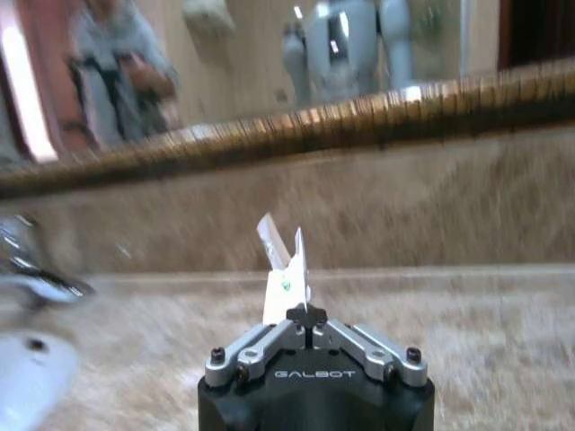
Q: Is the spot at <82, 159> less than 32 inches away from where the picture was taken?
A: yes
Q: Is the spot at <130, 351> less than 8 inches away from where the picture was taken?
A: no
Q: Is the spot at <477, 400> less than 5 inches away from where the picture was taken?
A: no
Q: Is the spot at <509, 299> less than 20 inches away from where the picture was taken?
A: yes
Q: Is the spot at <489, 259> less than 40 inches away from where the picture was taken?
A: yes
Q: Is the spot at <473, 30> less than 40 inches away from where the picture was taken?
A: no
